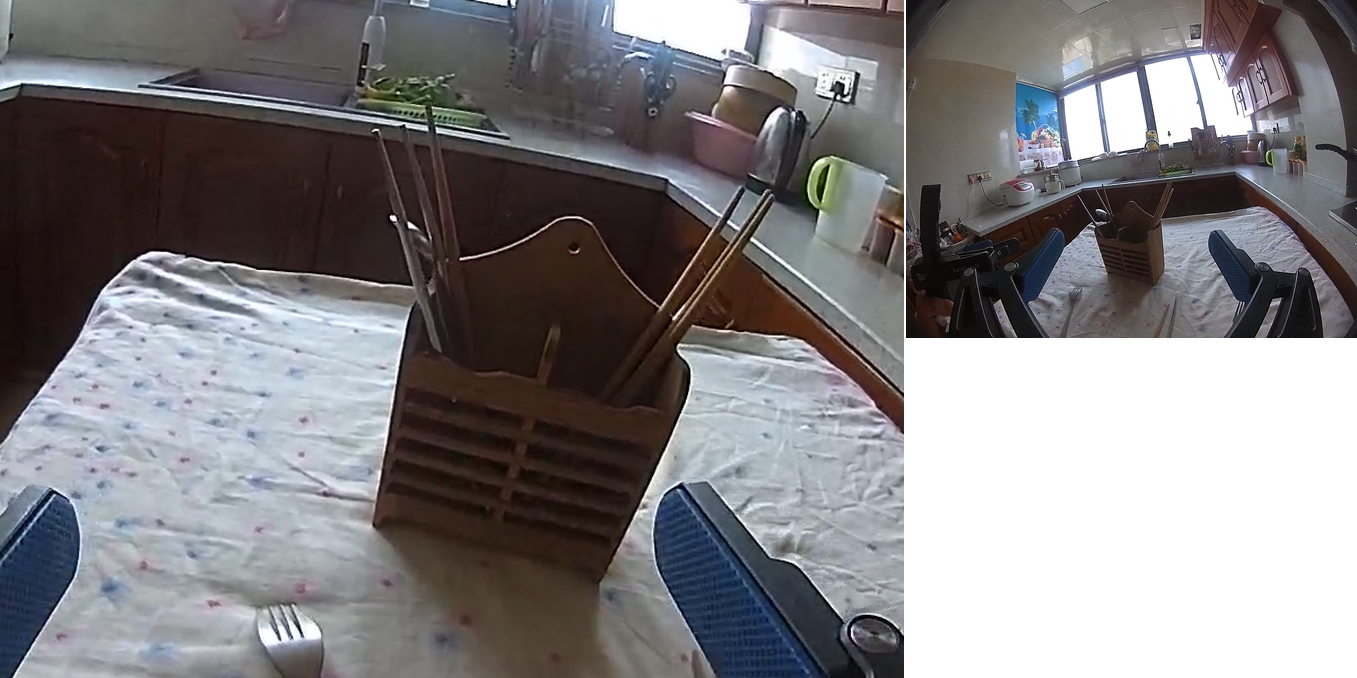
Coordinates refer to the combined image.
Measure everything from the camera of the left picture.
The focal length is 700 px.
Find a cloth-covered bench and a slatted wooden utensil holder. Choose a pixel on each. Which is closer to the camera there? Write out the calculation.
Cloth-covered bench: pixel (194, 405), depth ≈ 46.8 cm
Slatted wooden utensil holder: pixel (526, 451), depth ≈ 34.7 cm
Comparison: 34.7 < 46.8
Closer to the camera: slatted wooden utensil holder
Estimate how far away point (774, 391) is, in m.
0.618
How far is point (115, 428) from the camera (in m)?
0.428
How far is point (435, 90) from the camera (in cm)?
150.9
